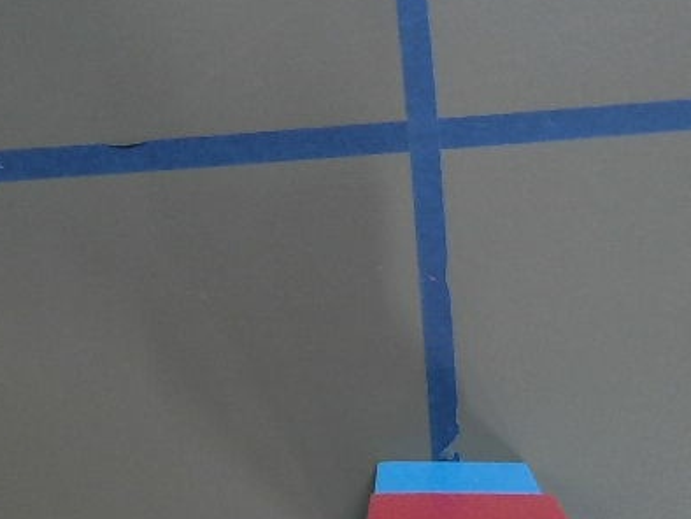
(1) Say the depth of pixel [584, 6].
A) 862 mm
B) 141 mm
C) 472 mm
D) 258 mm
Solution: D) 258 mm
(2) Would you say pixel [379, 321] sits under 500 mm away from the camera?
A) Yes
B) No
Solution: A) Yes
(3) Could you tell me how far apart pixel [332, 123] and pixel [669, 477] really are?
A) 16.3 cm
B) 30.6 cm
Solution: A) 16.3 cm
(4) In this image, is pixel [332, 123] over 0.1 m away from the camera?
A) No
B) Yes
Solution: B) Yes
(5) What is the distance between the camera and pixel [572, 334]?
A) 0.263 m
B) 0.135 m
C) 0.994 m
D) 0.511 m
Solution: A) 0.263 m
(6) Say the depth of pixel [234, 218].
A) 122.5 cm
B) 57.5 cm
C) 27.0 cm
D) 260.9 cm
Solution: C) 27.0 cm
